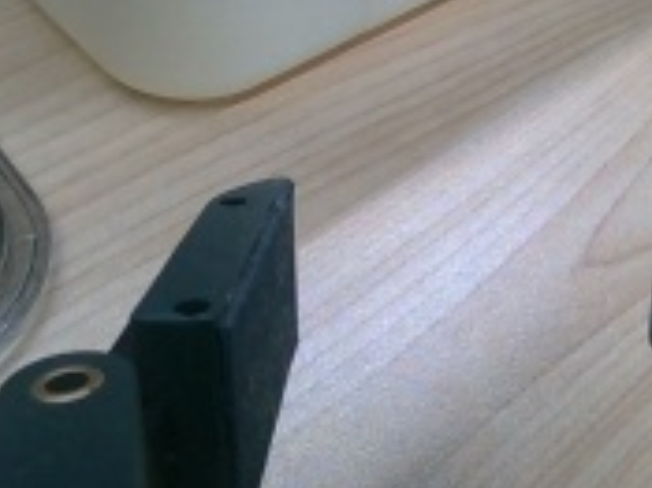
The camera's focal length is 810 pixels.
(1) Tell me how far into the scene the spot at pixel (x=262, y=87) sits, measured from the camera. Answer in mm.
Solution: 190 mm.
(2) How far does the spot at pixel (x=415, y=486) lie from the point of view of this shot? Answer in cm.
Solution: 13.1 cm.
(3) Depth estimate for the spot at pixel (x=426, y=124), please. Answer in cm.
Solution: 18.4 cm.
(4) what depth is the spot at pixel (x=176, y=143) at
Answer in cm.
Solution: 17.7 cm.
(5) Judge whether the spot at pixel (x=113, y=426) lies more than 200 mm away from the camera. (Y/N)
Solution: N.
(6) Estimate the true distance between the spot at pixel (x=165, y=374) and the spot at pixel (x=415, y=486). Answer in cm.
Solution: 6.9 cm.
